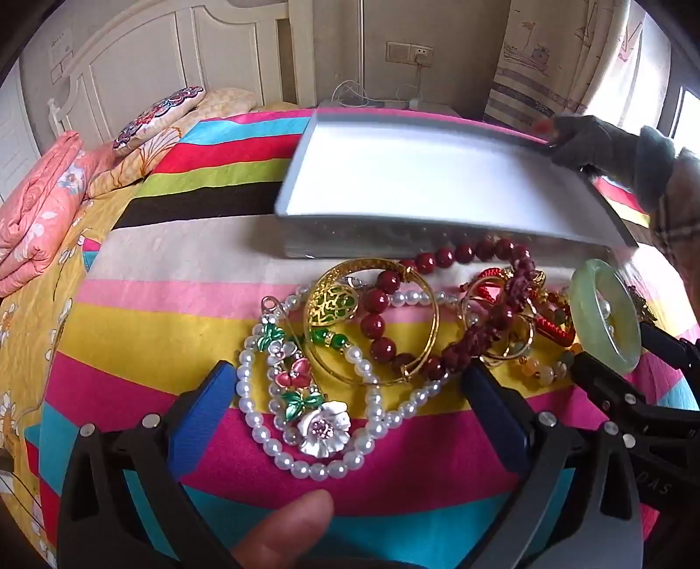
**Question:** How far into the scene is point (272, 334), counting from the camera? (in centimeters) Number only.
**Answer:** 11.1

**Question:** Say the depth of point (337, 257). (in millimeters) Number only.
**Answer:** 154

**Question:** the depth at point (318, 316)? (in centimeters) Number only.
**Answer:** 11.9

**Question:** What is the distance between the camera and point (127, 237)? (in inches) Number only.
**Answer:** 6.9

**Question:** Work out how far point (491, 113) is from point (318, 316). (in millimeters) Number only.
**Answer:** 881

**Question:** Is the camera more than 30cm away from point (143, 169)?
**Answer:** Yep

